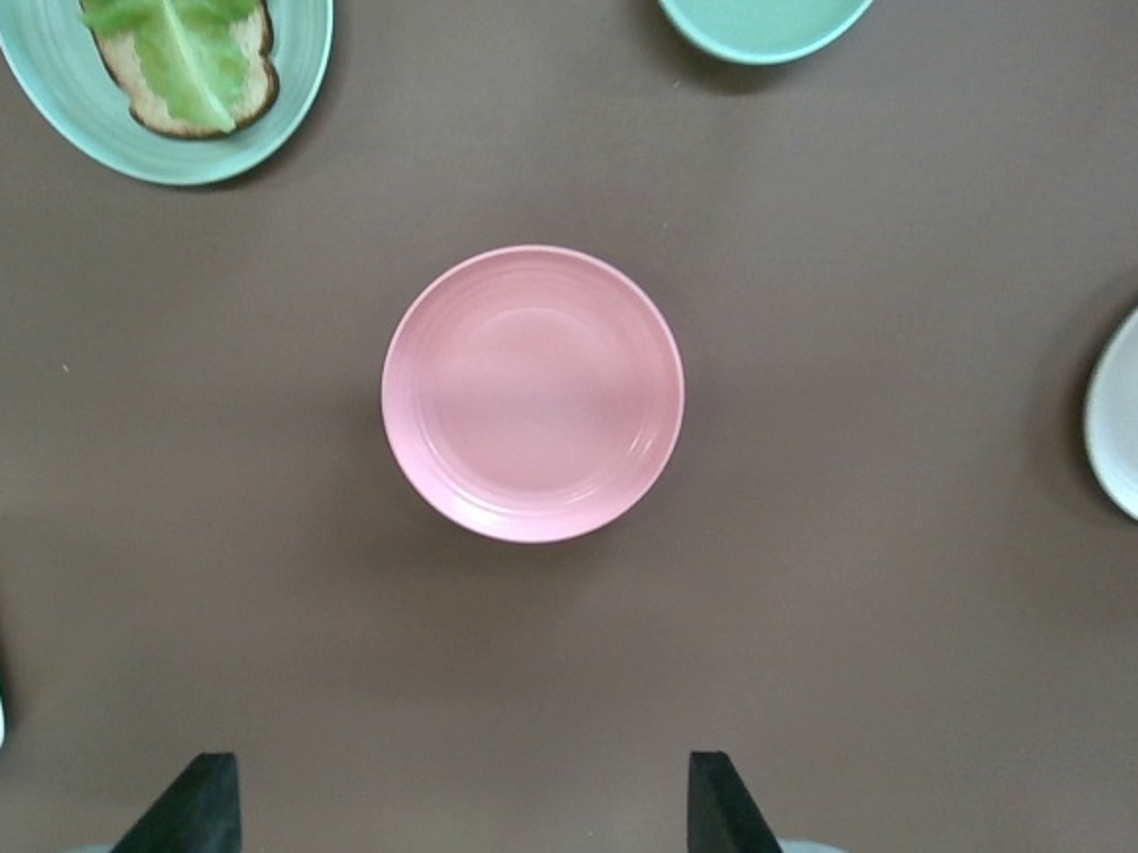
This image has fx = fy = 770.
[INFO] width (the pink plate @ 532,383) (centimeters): 19.6
